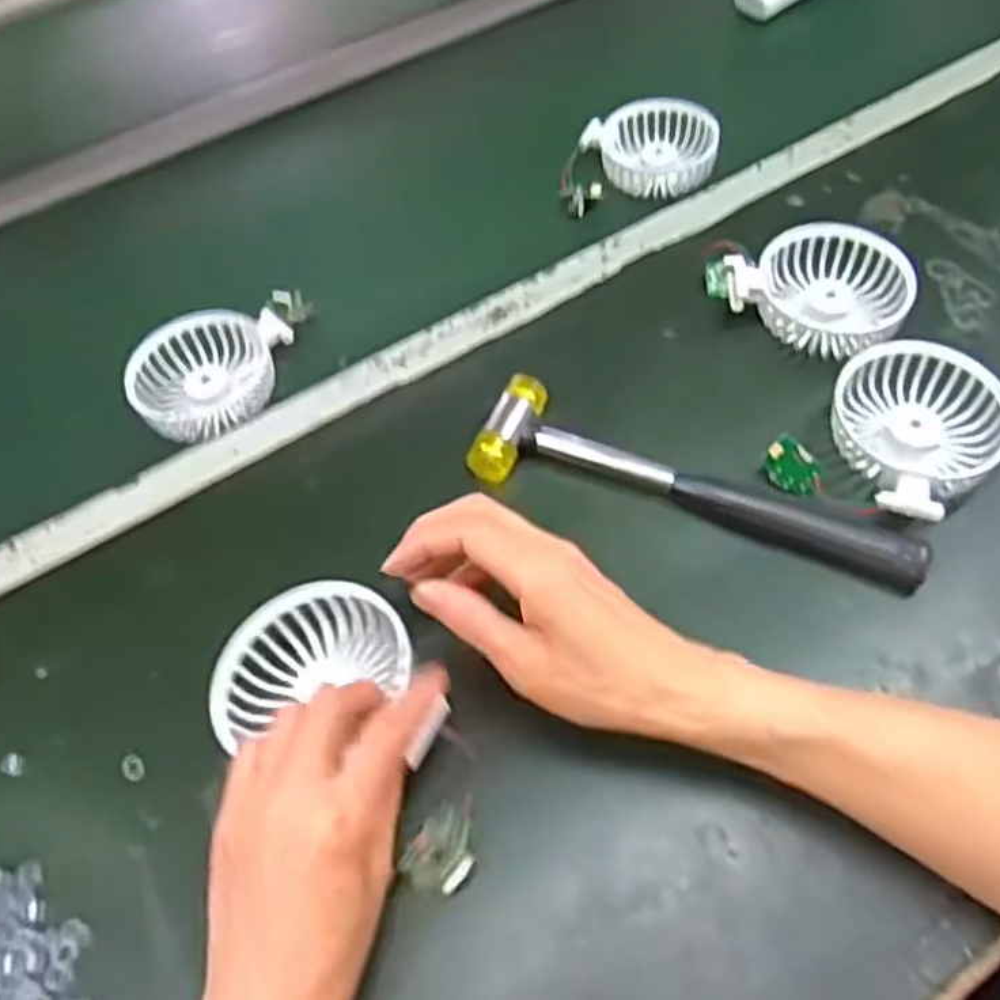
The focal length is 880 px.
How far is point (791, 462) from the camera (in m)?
0.48
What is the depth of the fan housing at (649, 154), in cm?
69.7
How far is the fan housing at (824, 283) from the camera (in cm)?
55.0
